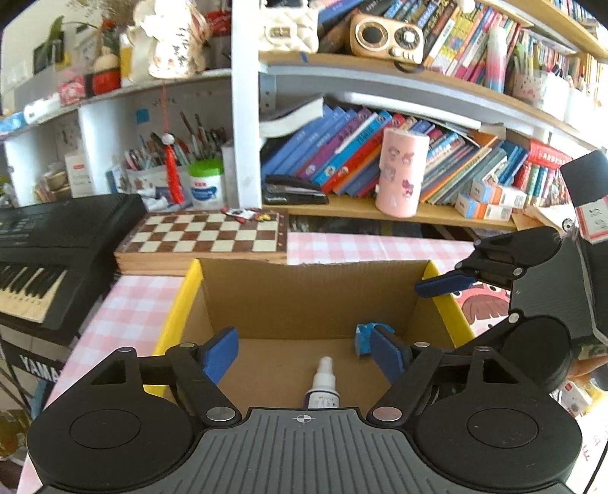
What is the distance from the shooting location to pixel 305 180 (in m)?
0.555

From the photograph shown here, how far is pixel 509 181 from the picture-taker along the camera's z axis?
548 mm

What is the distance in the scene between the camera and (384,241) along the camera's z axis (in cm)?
52.5

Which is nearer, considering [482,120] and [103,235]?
[103,235]

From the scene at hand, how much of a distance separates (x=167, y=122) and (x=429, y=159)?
26.60 inches

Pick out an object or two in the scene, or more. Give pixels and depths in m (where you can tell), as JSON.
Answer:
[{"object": "black keyboard", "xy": [45, 243]}, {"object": "white spray bottle", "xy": [323, 384], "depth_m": 0.250}, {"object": "pink cylinder", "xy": [401, 173], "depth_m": 0.475}, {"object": "crumpled blue packet", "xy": [363, 336]}, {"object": "black stapler", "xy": [292, 190], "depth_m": 0.545}, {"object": "chessboard box", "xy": [205, 236], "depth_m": 0.429}]

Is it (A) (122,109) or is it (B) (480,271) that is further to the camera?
(A) (122,109)

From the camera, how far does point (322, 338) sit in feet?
1.064

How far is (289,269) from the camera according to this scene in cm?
26.7

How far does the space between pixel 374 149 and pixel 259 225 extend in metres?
0.280

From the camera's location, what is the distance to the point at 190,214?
48.9 centimetres

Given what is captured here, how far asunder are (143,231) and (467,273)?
48.1 cm

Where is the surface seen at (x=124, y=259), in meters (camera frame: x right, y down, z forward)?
(-0.292, -0.003, 0.391)

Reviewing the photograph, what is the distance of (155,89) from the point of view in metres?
0.611

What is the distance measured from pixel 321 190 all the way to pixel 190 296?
396 millimetres

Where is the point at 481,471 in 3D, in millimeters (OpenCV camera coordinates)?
(34, 41, 36)

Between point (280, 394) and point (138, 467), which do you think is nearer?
point (138, 467)

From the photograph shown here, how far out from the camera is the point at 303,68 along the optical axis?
1.530 feet
